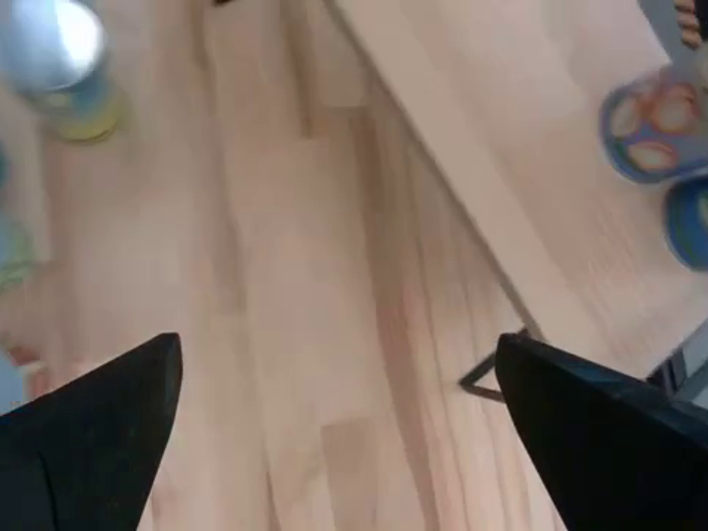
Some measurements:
To grasp the tall can at pixel (42, 39), the jaws have to slide left.
For the fingertips to be even with the tall can at pixel (42, 39), the arm must advance 21 centimetres.
The TCP, moving up or down in the tool frame to center on the tall can at pixel (42, 39), needs to go 9 centimetres up.
